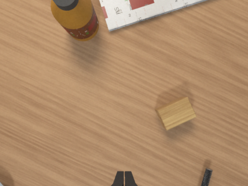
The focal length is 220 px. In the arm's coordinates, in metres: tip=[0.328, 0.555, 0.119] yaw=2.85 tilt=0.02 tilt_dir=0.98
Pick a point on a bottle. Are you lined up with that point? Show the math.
Bottle: pixel (75, 15)
Spot straight below the gripper: (124, 133)
Offset right in the image ≈ -0.061 m
Offset up in the image ≈ 0.166 m
Image right, in the arm's axes = (cos(yaw), sin(yaw)) = (cos(2.85), sin(2.85)) = (-0.958, 0.287)
Image up, in the arm's axes = (-sin(yaw), cos(yaw)) = (-0.287, -0.958)
Move = offset right × image right + offset up × image up = -0.061 × (-0.958, 0.287) + 0.166 × (-0.287, -0.958) = (0.011, -0.177) m
New position = tip + move = (0.328, 0.555) + (0.011, -0.177) = (0.339, 0.378) m
Length of the move = √(0.011² + (-0.177)²) = 0.177 m
Lined up (within 0.02 m)? 0.177 ≥ 0.02, so no
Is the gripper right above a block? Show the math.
Block: pixel (175, 112)
Spot straight below the gripper: (124, 133)
Offset right in the image ≈ 0.079 m
Offset up in the image ≈ 0.037 m
Image right, in the arm's axes = (cos(yaw), sin(yaw)) = (cos(2.85), sin(2.85)) = (-0.958, 0.287)
Image up, in the arm's axes = (-sin(yaw), cos(yaw)) = (-0.287, -0.958)
Move = offset right × image right + offset up × image up = 0.079 × (-0.958, 0.287) + 0.037 × (-0.287, -0.958) = (-0.086, -0.013) m
New position = tip + move = (0.328, 0.555) + (-0.086, -0.013) = (0.242, 0.542) m
Length of the move = √((-0.086)² + (-0.013)²) = 0.087 m
Lined up (within 0.02 m)? 0.087 ≥ 0.02, so no
